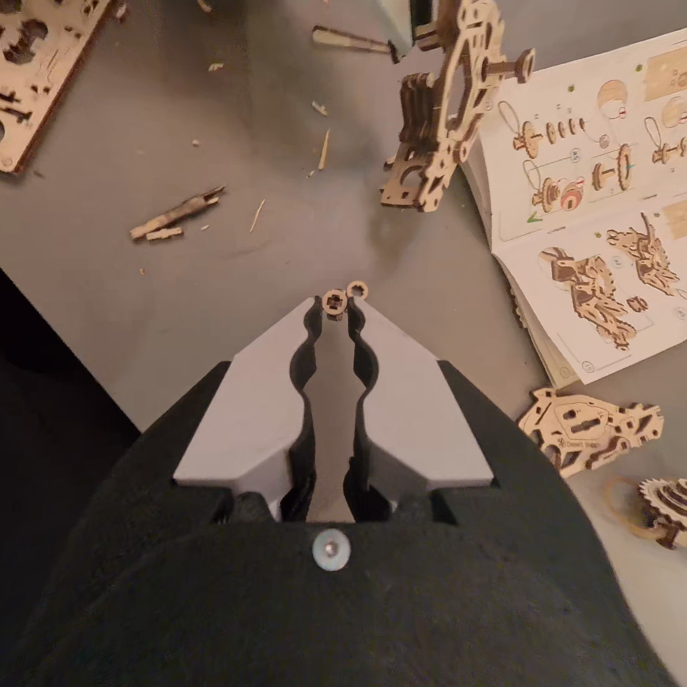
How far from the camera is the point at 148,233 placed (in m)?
0.17

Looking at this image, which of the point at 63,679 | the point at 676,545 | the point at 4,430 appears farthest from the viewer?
the point at 676,545

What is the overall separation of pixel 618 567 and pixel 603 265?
0.556 ft

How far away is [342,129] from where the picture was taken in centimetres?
18.9

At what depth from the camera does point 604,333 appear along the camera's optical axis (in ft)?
0.58

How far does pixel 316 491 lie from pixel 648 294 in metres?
0.22

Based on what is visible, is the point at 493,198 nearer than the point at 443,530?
No

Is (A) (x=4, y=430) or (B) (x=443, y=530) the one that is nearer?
(B) (x=443, y=530)

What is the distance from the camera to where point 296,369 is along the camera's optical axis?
0.09 m

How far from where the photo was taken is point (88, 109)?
0.17 m

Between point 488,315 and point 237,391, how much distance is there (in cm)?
15.9

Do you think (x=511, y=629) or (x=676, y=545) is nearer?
(x=511, y=629)

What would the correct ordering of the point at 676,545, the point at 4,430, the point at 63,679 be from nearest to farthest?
the point at 63,679 → the point at 4,430 → the point at 676,545

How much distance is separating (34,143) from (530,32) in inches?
12.44

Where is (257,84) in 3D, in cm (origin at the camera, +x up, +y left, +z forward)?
(15.8, 5.3, 18.5)

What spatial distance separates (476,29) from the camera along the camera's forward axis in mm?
128

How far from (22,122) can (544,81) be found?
0.926 feet

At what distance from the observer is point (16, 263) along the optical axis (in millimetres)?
160

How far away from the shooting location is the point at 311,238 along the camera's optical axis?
7.14 inches

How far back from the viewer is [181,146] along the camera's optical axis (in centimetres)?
17.6

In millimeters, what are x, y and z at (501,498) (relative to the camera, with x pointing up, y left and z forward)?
(-29, -30, 63)

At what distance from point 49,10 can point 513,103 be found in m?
0.27

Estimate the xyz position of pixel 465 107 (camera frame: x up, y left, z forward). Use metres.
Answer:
(0.108, -0.055, 0.142)
